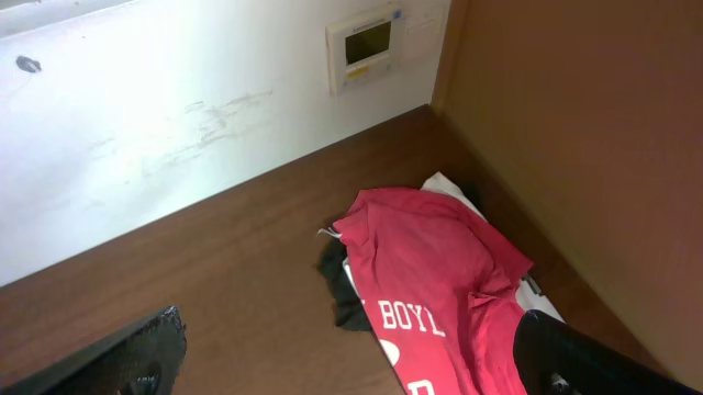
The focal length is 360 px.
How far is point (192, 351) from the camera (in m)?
0.536
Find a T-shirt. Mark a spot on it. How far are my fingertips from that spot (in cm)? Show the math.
Where the fingertips would meet: pixel (347, 327), depth: about 9.5 cm
T-shirt: pixel (437, 268), depth: about 57.3 cm
Ahead = object depth - fingertip depth = 57.3 - 9.5 = 47.8 cm
Right of the fingertips: about 14.4 cm
Down from the fingertips: about 8.0 cm
Straight-line distance = sqrt(ahead^2 + right^2 + down^2) = sqrt(47.8^2 + 14.4^2 + 8.0^2) = 50.6 cm
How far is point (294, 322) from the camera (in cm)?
55.6
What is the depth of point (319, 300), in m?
0.573
